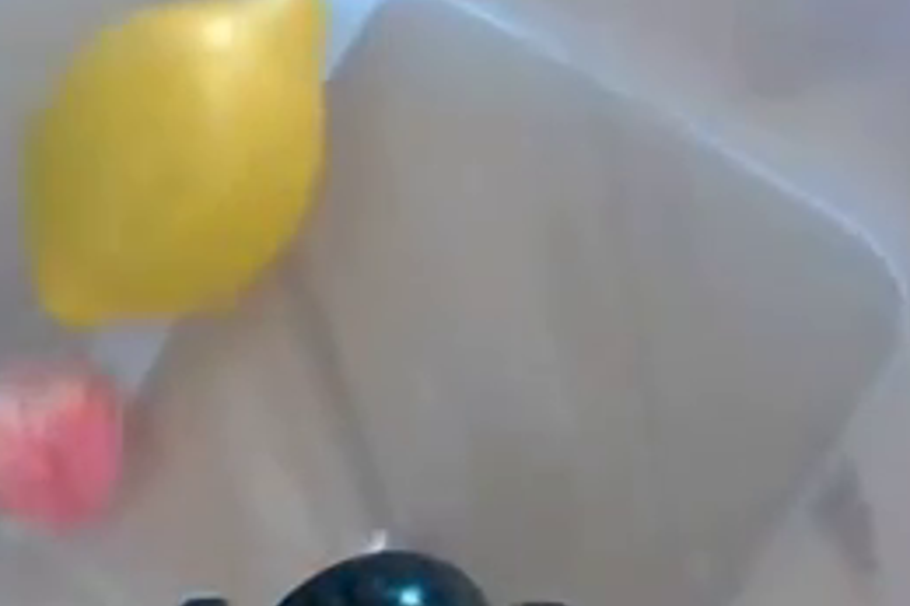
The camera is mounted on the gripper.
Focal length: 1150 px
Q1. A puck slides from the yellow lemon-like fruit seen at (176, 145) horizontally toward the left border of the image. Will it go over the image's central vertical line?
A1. no

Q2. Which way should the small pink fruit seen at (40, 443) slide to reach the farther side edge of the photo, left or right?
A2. right

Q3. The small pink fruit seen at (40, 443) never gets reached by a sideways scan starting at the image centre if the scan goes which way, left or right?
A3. right

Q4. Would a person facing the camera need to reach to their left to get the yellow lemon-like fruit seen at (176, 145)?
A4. no

